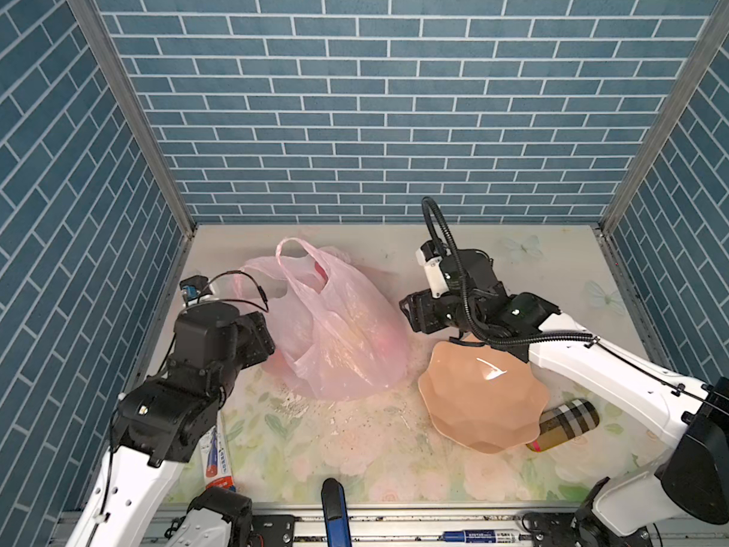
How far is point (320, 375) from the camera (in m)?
0.818
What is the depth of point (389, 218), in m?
1.263
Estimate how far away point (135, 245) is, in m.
1.015
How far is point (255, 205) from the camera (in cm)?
122.9
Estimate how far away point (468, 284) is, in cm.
60.8
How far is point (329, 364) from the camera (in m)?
0.838
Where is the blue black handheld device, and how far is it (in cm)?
(333, 501), 77.4 cm
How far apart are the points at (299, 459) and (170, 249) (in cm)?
67.8
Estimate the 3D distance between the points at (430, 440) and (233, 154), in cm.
80.6
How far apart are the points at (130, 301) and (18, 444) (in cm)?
37.2
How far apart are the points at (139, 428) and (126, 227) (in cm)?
68.3
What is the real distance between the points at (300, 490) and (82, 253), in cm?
60.2
